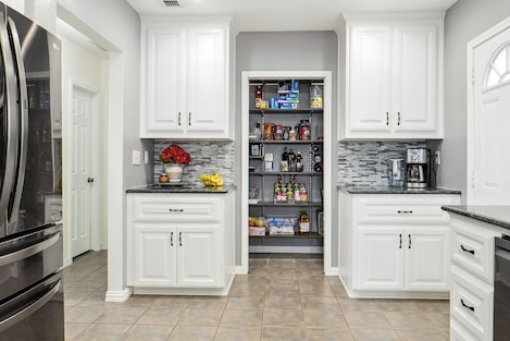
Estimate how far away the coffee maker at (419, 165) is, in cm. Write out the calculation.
Edges: (417, 147), (418, 188)
Actual size ≈ 39.2 cm
Apparent size = √((418 - 417)² + (188 - 147)²) = 41 px
Focal length ≈ 360 px
Distance = focal length × actual size / apparent size = 360 × 39.2 / 41 = 344.2 cm
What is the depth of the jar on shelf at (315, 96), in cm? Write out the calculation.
Edges: (316, 85), (316, 108)
Actual size ≈ 26.7 cm
Apparent size = 108 - 85 = 23 px
Distance = focal length × actual size / apparent size = 360 × 26.7 / 23 = 417.9 cm
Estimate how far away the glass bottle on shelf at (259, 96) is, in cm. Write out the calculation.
Edges: (259, 84), (259, 108)
Actual size ≈ 28.2 cm
Apparent size = 108 - 84 = 24 px
Distance = focal length × actual size / apparent size = 360 × 28.2 / 24 = 423.0 cm
